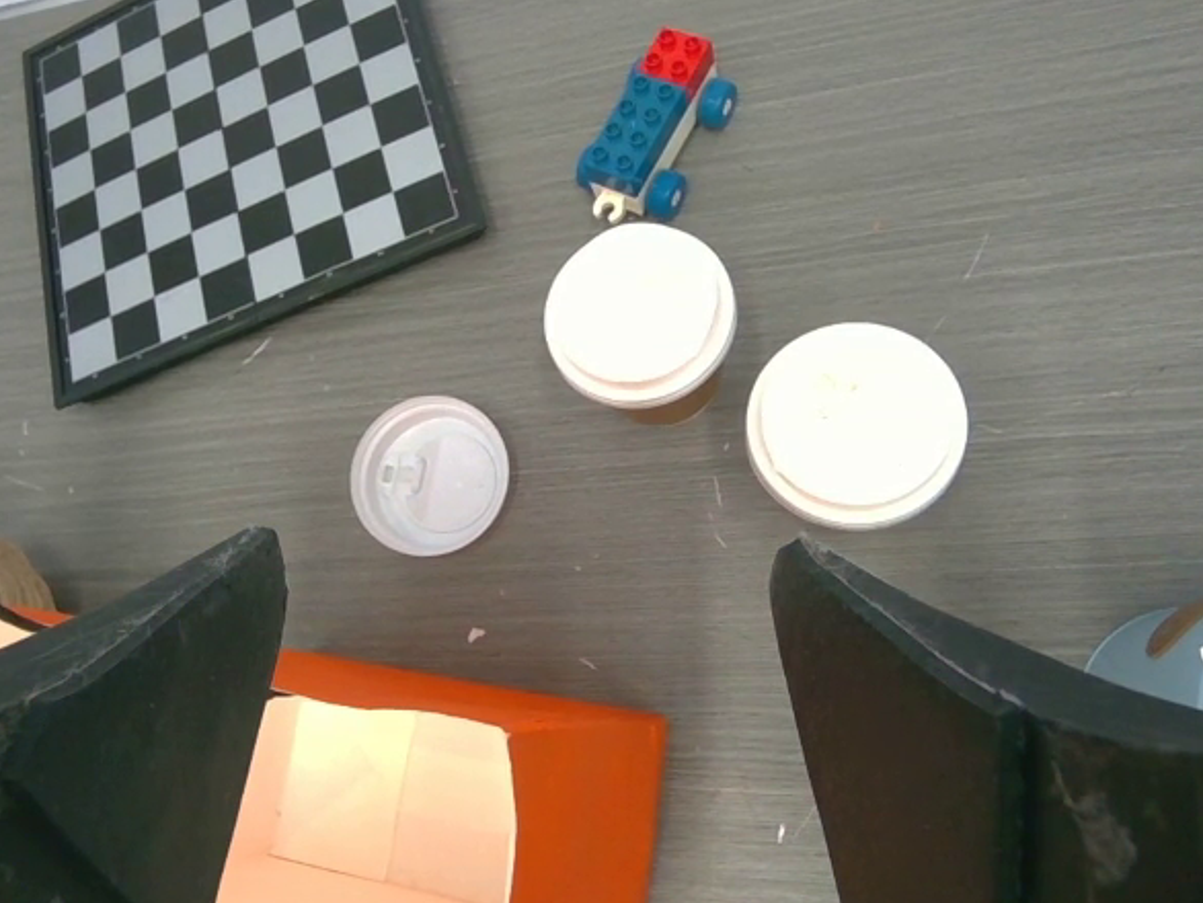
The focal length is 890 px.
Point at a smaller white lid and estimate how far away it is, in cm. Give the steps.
Location: (641, 294)
Endpoints: (545, 316), (735, 316)
Span in the image = 735 − 545 = 190 px
Actual span ≈ 8.9 cm
Distance from the camera = focal length × actual span / span in the image = 890 × 8.9 / 190 = 41.7 cm
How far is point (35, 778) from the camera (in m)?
0.077
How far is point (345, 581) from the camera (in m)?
0.522
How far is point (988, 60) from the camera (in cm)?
49.7
